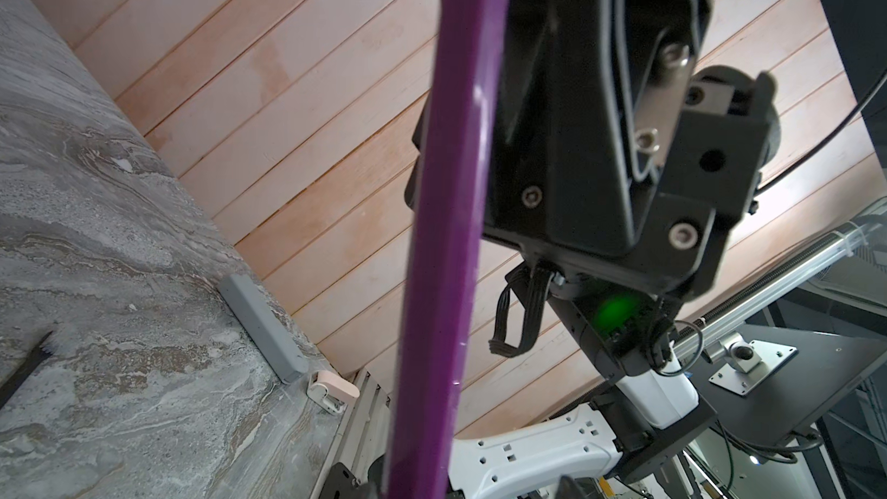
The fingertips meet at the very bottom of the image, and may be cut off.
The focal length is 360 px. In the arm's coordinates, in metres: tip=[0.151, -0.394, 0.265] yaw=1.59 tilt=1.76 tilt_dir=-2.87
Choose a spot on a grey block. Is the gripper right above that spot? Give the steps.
Grey block: at (239, 290)
Where the gripper would land: below the image
Error right in the image: about -0.153 m
Error up in the image: about 0.341 m
Image right, in the arm's axes = (cos(yaw), sin(yaw)) = (cos(1.59), sin(1.59)) = (-0.019, 1.000)
Image up, in the arm's axes = (-sin(yaw), cos(yaw)) = (-1.000, -0.019)
Move = error right * image right + error up * image up = -0.153 * (-0.019, 1.000) + 0.341 * (-1.000, -0.019) = (-0.338, -0.159) m
Goal = tip + move = (0.151, -0.394) + (-0.338, -0.159) = (-0.187, -0.553) m
Distance to move = sqrt((-0.338)^2 + (-0.159)^2) = 0.374 m
Lined up (within 0.02 m)? 0.374 >= 0.02, so no
